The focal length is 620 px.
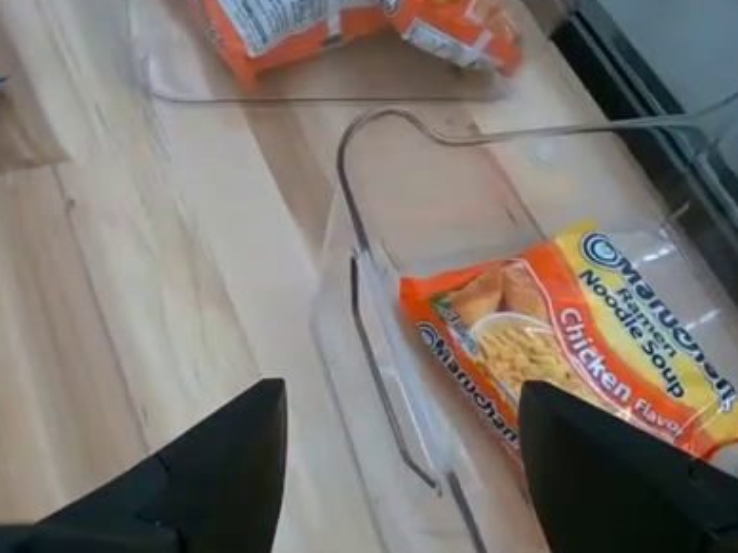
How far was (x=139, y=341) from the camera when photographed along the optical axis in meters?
0.27

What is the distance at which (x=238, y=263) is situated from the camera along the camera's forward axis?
29.9 cm

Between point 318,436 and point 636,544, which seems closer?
point 636,544

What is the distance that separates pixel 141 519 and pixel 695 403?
0.898 feet

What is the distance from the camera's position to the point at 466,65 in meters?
0.38

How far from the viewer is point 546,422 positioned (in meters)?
0.09

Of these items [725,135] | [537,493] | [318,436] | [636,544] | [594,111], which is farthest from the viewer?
[594,111]

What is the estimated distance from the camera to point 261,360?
0.28 metres

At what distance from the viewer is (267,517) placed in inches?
3.49

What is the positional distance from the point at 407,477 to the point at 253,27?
0.786ft

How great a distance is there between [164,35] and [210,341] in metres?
0.19

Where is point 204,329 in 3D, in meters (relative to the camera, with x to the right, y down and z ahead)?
(-0.075, 0.025, 0.279)

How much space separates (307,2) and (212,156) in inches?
3.74

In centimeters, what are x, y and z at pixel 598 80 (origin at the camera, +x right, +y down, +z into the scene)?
(15.4, -13.1, 42.5)

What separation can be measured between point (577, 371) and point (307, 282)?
5.17 inches

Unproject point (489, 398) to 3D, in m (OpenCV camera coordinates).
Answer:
(0.051, 0.052, 0.260)

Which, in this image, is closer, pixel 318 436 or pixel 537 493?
pixel 537 493

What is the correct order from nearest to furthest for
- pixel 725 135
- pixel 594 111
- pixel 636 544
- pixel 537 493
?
pixel 636 544 → pixel 537 493 → pixel 725 135 → pixel 594 111

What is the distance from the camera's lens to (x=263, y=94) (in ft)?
1.15

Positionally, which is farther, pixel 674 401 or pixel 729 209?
pixel 729 209

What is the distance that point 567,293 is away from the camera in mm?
286

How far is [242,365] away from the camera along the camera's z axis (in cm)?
27.6

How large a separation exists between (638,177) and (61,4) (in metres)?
0.36
